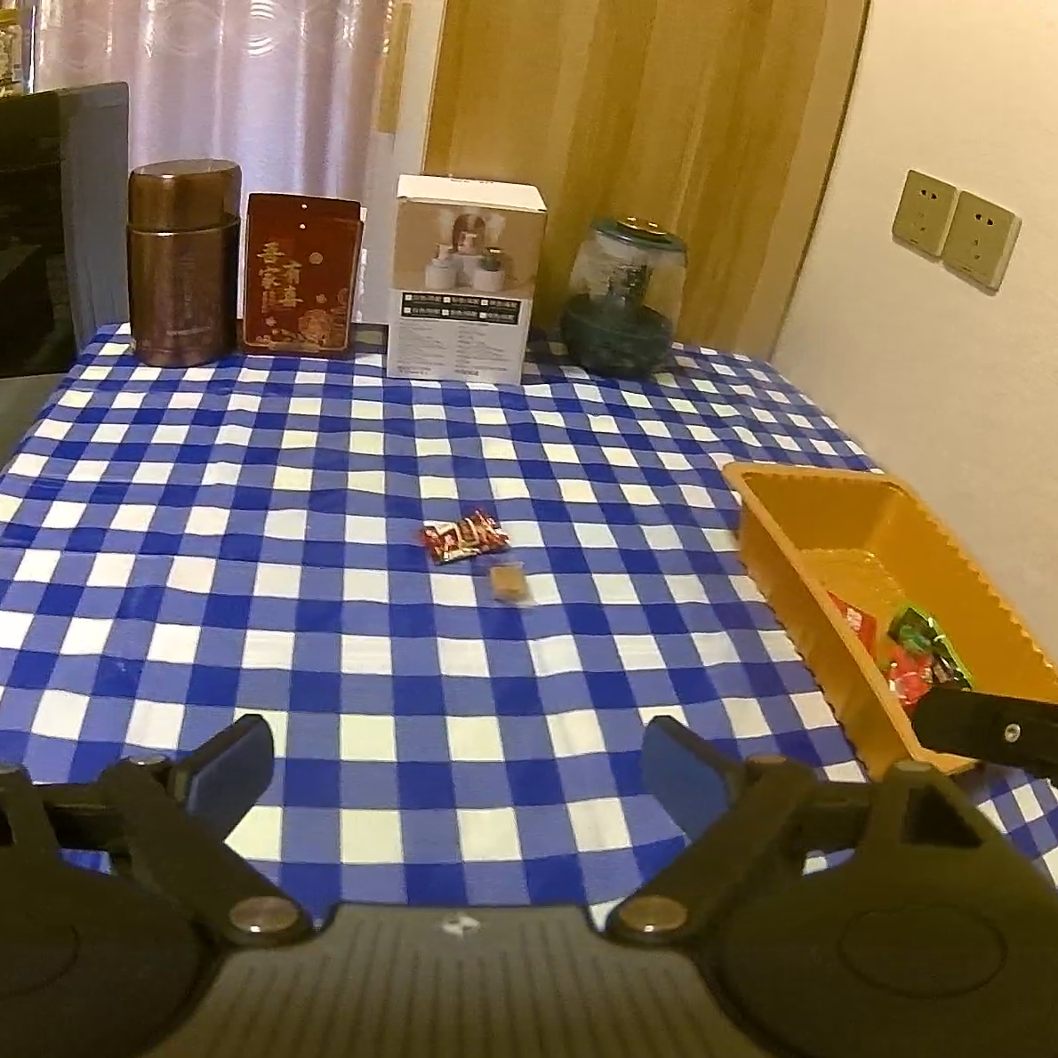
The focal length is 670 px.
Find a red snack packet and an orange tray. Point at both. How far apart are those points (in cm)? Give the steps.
Red snack packet: at (474, 535), depth ≈ 44.9 cm
Orange tray: at (854, 535), depth ≈ 50.3 cm
Offset across the image ≈ 33.5 cm
Depth offset = 50.3 - 44.9 = 5.4 cm
Distance = sqrt(offset across the image^2 + depth offset^2) = sqrt(33.5^2 + 5.4^2) = 33.9 cm
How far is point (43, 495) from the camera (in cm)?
42.4
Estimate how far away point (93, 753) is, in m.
0.287
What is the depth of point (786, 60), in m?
0.541
